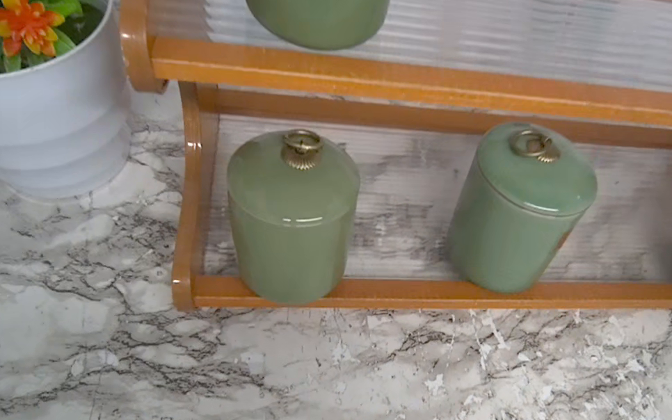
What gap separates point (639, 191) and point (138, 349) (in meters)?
0.444

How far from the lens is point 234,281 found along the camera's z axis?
12.36 inches

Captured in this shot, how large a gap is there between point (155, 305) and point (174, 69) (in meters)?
0.165

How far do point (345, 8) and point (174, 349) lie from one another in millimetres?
220

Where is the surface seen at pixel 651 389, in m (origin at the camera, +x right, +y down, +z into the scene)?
(0.238, 0.126, 0.318)

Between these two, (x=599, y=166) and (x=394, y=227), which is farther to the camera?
(x=599, y=166)

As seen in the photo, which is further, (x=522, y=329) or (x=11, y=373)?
(x=522, y=329)

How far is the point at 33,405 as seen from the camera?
11.20 inches

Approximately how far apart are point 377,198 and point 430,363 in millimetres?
136

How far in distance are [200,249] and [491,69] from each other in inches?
8.44

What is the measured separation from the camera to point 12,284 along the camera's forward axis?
327 mm

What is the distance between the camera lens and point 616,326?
0.347 m

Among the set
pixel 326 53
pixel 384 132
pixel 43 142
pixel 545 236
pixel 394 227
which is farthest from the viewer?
pixel 384 132

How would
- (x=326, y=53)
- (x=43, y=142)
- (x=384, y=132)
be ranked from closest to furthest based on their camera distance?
(x=326, y=53) < (x=43, y=142) < (x=384, y=132)

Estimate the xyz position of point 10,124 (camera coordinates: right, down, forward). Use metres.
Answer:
(-0.180, -0.042, 0.291)

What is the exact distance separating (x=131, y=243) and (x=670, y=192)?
47.6 centimetres

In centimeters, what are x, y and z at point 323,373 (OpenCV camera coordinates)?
(-0.7, 10.4, 30.7)

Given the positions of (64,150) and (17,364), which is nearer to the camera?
(17,364)

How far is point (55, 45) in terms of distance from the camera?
0.288 meters

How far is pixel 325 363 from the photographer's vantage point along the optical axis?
31.1 cm

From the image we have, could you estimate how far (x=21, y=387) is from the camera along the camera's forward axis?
290 millimetres

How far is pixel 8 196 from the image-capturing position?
0.365 m

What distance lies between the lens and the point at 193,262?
1.004 feet
